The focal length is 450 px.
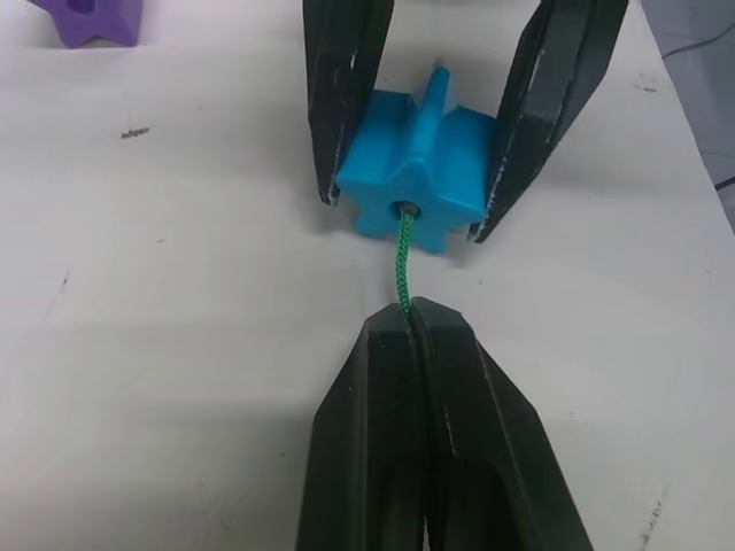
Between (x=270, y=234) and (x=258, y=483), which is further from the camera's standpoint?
(x=270, y=234)

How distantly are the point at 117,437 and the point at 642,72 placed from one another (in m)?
0.187

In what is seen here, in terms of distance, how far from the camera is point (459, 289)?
109 mm

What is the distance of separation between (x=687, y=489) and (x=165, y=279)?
0.395 ft

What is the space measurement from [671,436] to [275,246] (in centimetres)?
9.8

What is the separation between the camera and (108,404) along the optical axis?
91 millimetres

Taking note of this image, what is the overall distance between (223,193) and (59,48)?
0.281 ft

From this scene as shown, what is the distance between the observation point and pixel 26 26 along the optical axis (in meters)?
0.148

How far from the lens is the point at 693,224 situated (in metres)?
0.122

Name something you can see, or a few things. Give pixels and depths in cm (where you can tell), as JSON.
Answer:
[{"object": "thin braided green lace", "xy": [402, 262]}, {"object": "bright blue block", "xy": [419, 161], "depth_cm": 8.7}]

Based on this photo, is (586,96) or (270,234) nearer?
(586,96)

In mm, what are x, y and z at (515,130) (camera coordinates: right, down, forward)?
(29, -28, 88)

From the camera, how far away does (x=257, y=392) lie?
0.093 m

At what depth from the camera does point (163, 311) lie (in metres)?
0.101

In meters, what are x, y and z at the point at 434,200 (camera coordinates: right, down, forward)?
(0.014, -0.015, 0.094)

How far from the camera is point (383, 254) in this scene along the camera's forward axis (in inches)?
4.39

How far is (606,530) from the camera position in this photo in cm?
8.7
